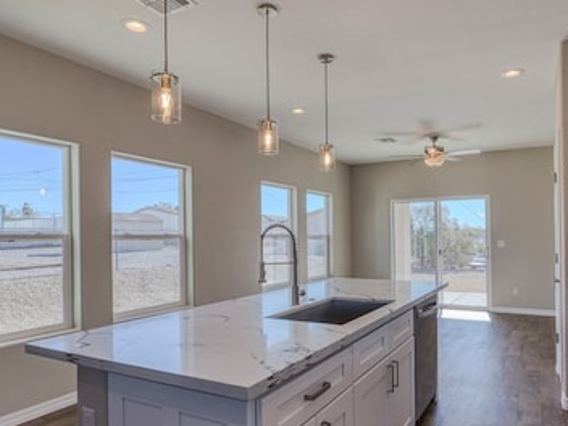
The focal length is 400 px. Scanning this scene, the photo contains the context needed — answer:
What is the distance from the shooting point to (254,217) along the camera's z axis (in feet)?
17.8

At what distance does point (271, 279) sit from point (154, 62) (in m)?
3.41

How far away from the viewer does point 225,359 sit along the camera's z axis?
1.38m

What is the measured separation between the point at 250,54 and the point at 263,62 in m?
0.16

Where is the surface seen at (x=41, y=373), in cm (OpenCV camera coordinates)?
(-179, 122, 332)

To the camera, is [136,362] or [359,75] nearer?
[136,362]

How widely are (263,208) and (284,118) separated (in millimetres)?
1327

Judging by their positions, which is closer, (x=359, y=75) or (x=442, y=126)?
(x=359, y=75)

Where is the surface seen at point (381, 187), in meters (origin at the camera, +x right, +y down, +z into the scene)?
(1.92, -0.47, 7.59)

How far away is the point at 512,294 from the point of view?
242 inches

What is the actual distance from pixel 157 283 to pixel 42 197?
51.1 inches

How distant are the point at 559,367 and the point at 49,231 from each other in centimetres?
437

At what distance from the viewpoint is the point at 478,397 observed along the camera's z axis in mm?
2993

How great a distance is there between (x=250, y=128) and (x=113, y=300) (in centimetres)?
266

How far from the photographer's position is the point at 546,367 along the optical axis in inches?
139

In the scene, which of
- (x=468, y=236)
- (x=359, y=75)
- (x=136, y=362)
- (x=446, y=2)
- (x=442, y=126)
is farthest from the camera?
(x=468, y=236)

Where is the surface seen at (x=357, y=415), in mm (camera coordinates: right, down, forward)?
(342, 920, 1756)

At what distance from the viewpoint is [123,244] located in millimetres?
4042

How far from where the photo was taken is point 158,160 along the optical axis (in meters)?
4.30

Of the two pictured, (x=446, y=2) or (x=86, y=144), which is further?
(x=86, y=144)

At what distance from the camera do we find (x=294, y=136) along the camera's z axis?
5.91m

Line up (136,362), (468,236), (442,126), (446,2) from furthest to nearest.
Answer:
(468,236) > (442,126) > (446,2) > (136,362)

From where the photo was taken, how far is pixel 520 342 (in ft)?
14.4
